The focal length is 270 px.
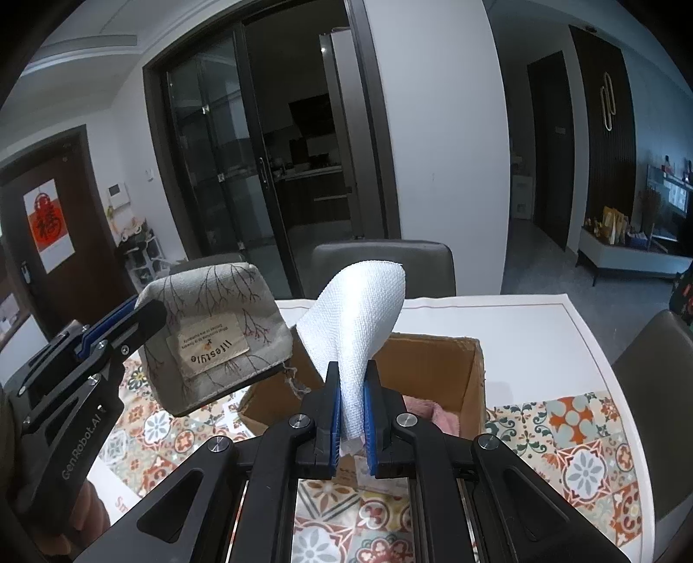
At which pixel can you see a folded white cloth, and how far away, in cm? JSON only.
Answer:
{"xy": [364, 312], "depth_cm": 11.8}

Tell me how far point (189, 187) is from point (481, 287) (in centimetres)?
202.9

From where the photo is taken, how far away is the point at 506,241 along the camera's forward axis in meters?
1.223

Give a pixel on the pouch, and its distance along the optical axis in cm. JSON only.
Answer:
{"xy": [217, 334], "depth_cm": 14.4}

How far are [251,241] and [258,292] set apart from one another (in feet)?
5.642

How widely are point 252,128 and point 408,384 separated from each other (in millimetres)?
1533

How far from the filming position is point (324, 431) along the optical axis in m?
0.072

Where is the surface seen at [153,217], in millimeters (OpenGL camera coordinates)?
(-1534, 628, -1590)

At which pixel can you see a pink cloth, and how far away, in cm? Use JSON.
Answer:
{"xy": [438, 414], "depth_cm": 28.4}

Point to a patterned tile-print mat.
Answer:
(576, 451)

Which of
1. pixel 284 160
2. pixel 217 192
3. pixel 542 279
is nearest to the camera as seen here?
pixel 217 192

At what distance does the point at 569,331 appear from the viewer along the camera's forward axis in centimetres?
40.8

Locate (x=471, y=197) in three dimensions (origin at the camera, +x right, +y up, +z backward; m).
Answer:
(0.591, 0.494, -1.150)

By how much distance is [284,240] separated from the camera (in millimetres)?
1628

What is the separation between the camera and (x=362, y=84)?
1.016 meters

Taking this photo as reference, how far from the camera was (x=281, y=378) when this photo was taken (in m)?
0.308

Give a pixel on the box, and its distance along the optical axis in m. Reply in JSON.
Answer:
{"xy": [438, 360], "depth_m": 0.289}

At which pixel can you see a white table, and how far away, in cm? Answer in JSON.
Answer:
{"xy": [520, 347], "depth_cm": 41.6}

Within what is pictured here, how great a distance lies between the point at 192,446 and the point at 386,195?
1.265m

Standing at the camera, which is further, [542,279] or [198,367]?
[542,279]

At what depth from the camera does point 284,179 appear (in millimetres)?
3147

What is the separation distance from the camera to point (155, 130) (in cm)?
118.3

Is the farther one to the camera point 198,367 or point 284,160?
point 284,160
